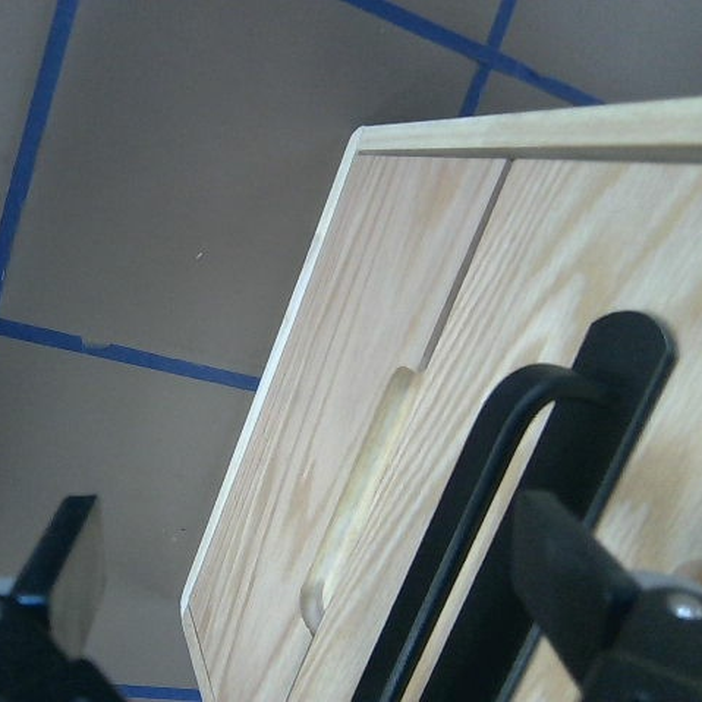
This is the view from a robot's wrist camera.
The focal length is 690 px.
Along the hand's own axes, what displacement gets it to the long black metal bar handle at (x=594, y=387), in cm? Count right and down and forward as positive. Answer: [7.9, -2.2, 3.4]
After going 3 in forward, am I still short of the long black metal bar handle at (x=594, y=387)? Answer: No
